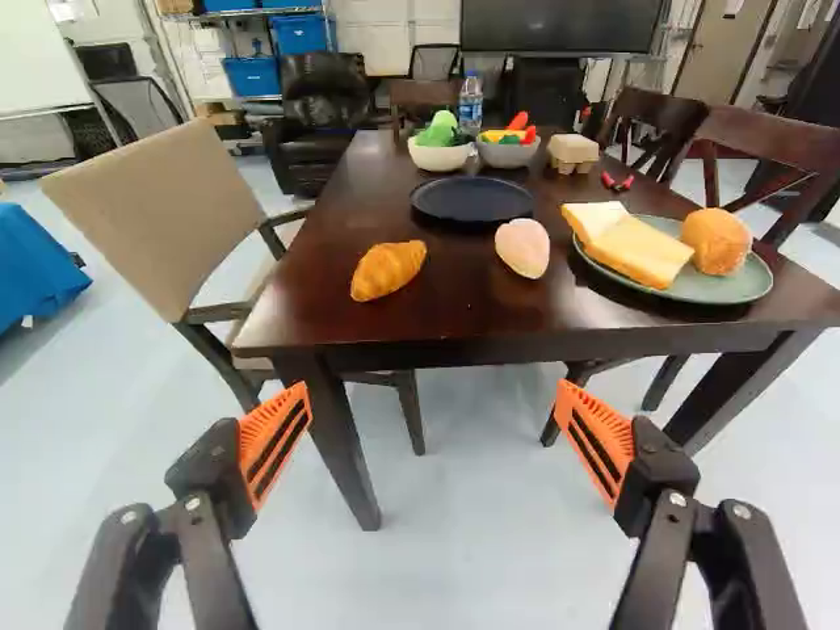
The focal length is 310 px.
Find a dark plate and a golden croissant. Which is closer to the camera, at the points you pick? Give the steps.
Dark plate: pixel (462, 197), depth ≈ 66.2 cm
Golden croissant: pixel (389, 265), depth ≈ 39.6 cm
Compare the depths: 39.6 < 66.2
Closer: golden croissant
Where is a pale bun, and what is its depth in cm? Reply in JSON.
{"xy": [718, 236], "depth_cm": 41.3}
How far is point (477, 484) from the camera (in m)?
0.901
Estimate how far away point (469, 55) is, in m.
2.998
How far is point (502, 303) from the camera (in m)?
0.395
